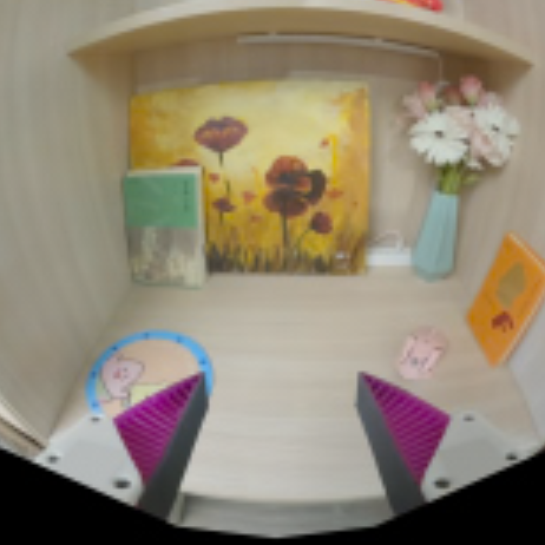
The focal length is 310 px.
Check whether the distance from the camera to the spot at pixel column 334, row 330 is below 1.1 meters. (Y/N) Y
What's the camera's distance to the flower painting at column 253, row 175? about 0.583 meters
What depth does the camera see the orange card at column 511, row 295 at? about 0.380 meters
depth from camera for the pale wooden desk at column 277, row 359 about 0.475 meters
